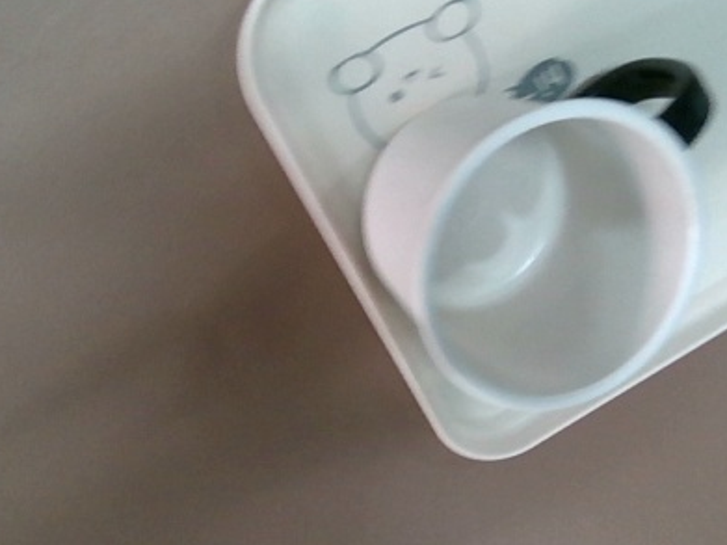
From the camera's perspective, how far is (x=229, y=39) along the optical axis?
25.6 cm

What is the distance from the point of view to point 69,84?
0.248m

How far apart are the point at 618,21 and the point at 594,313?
11.6cm

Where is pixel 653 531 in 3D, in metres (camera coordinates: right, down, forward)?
(0.156, 0.139, 0.369)

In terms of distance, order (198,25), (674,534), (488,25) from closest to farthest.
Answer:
(198,25)
(488,25)
(674,534)

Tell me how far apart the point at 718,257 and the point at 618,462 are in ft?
0.364

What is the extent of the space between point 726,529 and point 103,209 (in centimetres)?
35.9

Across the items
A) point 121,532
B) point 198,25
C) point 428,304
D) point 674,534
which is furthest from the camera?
point 674,534

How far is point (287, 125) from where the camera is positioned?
26.6 centimetres

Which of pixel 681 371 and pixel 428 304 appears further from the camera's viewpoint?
pixel 681 371

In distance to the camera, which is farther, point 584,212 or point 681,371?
point 681,371

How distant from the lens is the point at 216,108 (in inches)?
10.27

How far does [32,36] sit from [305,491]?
20.1 centimetres

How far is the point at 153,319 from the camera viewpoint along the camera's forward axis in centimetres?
27.5

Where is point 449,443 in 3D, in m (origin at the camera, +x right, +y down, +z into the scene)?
(0.038, 0.076, 0.313)

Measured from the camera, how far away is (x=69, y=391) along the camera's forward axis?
27.4 cm

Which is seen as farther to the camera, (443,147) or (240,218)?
(240,218)

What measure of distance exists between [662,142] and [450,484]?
18.7cm

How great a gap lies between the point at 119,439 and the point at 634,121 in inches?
8.64

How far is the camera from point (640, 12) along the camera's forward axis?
0.286 metres

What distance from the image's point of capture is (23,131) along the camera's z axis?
24.9cm

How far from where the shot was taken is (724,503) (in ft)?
1.232

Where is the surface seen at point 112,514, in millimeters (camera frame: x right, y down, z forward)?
(-103, 99, 292)
